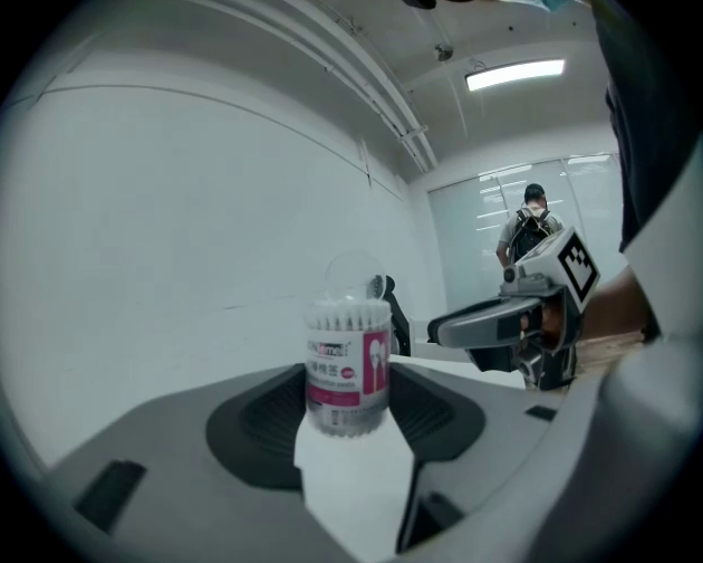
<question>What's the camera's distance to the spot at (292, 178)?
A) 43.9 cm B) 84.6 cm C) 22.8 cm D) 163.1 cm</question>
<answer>B)</answer>
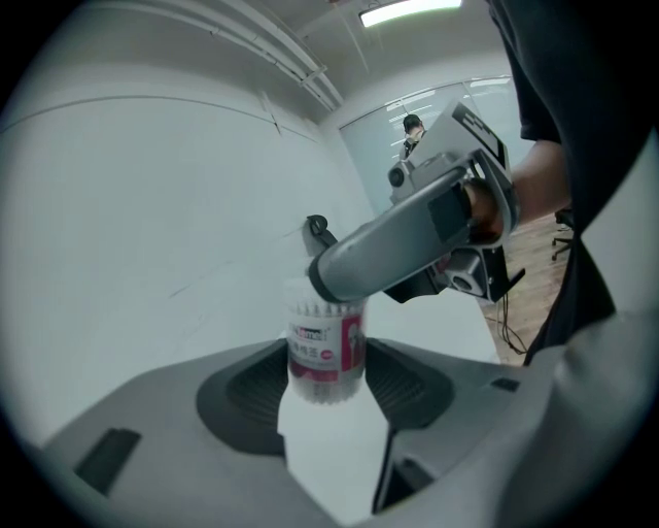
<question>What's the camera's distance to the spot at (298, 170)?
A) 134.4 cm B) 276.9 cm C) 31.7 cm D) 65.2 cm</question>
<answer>A)</answer>
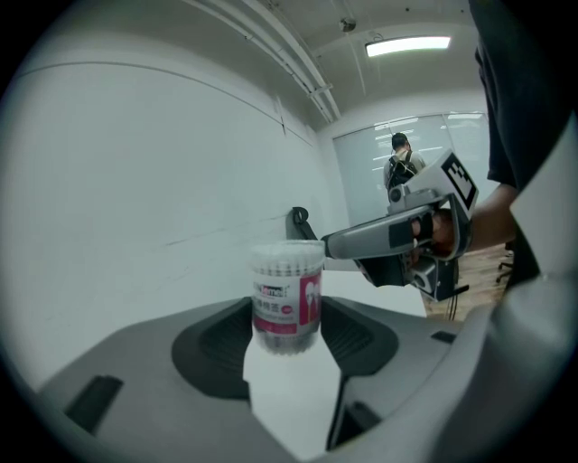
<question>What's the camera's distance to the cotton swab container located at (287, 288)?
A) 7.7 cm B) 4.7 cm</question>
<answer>A)</answer>
